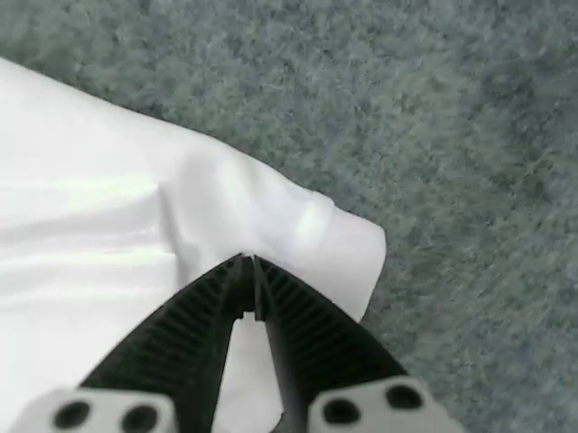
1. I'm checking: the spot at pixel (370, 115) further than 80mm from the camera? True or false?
true
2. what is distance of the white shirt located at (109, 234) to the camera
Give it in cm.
Maybe 11.3cm.
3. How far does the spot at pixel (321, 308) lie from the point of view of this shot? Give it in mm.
Approximately 103mm.
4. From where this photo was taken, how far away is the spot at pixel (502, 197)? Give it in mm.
About 136mm from the camera.
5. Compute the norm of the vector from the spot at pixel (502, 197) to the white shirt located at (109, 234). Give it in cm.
Close to 12.3cm.
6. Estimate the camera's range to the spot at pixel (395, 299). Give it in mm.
About 142mm.
